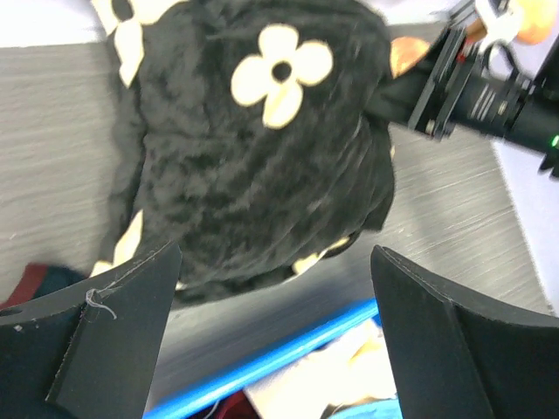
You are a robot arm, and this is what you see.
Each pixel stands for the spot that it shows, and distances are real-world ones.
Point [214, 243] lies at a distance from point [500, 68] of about 68 centimetres.
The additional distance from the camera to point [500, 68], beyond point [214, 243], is 32 centimetres.
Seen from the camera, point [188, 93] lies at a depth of 36 centimetres.
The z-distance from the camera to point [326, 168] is 36 centimetres.
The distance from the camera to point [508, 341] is 6 centimetres.
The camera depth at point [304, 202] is 36 centimetres.
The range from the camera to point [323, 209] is 37 centimetres.
